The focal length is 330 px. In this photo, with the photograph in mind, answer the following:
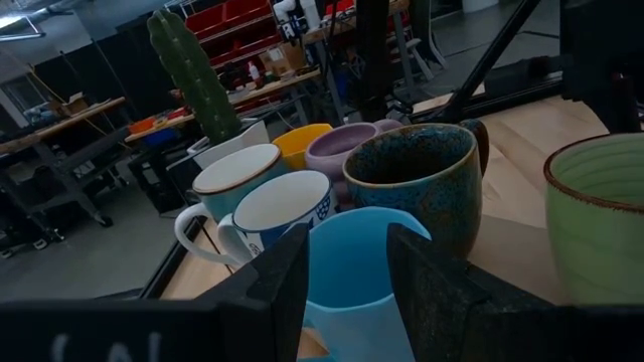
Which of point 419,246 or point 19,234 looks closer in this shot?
point 419,246

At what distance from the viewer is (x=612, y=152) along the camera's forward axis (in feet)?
0.68

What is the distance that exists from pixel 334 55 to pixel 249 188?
2.31 m

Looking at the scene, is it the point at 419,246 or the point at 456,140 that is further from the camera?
the point at 456,140

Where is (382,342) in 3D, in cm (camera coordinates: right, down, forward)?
(2.9, 7.9, 16.2)

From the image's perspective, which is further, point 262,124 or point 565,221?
point 262,124

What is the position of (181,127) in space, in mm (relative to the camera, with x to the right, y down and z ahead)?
(-1192, -474, 2712)

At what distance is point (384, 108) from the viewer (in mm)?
629

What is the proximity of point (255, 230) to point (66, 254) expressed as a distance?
10.795 feet

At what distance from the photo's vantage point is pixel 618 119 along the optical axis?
218 mm

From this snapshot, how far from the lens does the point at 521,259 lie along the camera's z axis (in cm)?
25.5

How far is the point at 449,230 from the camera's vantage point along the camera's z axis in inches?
8.71

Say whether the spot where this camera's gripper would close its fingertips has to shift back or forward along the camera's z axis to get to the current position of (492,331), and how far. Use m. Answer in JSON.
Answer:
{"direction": "back", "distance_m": 0.057}

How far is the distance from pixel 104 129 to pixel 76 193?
934mm

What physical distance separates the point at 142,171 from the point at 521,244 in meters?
2.97

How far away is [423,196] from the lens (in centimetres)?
20.8

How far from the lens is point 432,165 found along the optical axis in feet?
0.89

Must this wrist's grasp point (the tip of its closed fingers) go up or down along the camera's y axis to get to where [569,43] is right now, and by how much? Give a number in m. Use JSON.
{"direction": "up", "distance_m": 0.113}

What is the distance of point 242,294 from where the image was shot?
0.06 metres

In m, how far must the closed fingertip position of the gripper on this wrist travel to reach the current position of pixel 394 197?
0.11

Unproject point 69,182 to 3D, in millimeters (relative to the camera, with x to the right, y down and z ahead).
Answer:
(-2245, -12, 2844)

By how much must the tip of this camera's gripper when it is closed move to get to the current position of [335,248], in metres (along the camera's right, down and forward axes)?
(-0.002, 0.026, 0.116)

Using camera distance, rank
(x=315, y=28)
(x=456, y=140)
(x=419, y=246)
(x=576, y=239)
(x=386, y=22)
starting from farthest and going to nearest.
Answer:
(x=315, y=28), (x=386, y=22), (x=456, y=140), (x=576, y=239), (x=419, y=246)

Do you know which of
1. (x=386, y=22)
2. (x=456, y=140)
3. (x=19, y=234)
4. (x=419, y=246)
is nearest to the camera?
(x=419, y=246)

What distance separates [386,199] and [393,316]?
0.270ft

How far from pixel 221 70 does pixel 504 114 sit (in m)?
2.84

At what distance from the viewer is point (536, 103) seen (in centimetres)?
57.3
